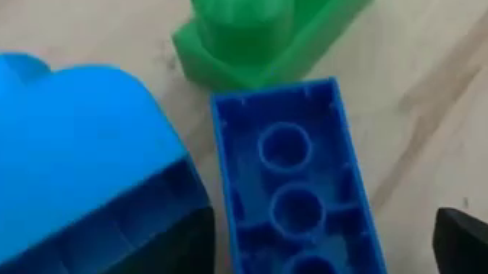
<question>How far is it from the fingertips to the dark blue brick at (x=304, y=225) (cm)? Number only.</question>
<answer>0.8</answer>
